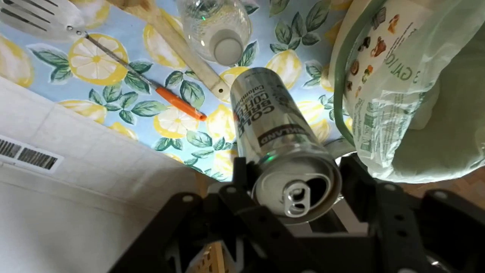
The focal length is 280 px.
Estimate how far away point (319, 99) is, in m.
0.55
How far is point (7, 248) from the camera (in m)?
1.16
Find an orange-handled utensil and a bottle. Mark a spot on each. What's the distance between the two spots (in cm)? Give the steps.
Orange-handled utensil: pixel (178, 102), depth ≈ 45.8 cm
Bottle: pixel (216, 22), depth ≈ 23.4 cm
Offset in the image plane ≈ 9.3 cm
Depth offset = 45.8 - 23.4 = 22.4 cm
Total distance = sqrt(offset in the image plane^2 + depth offset^2) = sqrt(9.3^2 + 22.4^2) = 24.3 cm
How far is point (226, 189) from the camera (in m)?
0.12
